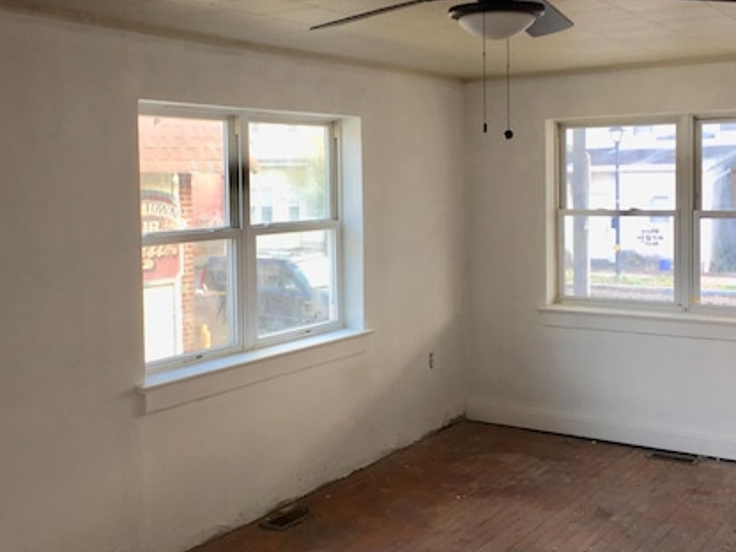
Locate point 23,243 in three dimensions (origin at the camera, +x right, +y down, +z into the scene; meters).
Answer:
(-1.29, -0.12, 3.38)

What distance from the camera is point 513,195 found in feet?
19.3

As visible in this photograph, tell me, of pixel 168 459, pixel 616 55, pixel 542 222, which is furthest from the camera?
pixel 542 222

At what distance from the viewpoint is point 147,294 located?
13.3ft

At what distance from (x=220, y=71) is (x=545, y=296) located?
8.96 feet

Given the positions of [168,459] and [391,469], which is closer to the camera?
[168,459]

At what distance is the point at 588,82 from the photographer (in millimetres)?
5509

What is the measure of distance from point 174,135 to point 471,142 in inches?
98.7

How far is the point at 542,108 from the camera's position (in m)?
5.71

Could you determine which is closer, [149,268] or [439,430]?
[149,268]

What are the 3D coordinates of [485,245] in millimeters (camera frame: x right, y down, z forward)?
(793, -210, 6077)

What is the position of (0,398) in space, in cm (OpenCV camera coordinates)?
(-135, 45, 333)

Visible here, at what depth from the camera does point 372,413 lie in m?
5.30

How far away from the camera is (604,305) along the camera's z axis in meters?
5.78

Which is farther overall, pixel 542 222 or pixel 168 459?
pixel 542 222

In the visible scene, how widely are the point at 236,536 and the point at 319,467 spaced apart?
0.75 metres

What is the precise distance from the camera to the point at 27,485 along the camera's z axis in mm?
3451

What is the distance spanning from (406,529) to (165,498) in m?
1.14

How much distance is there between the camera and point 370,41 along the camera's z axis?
4274 millimetres

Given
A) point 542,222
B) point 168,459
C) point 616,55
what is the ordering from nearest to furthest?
point 168,459 → point 616,55 → point 542,222

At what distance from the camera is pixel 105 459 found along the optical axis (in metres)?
3.75

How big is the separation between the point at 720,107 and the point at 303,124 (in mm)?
2385

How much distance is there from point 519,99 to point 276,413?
103 inches
